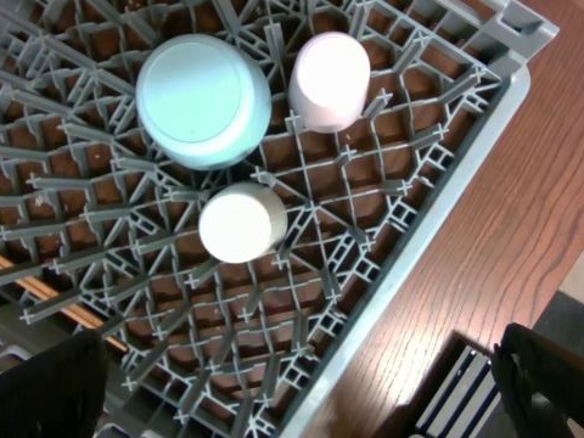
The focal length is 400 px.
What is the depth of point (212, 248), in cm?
31.9
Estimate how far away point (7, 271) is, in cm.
40.5
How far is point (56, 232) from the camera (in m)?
0.418
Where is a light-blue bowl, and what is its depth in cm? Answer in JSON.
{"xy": [202, 85], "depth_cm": 31.8}
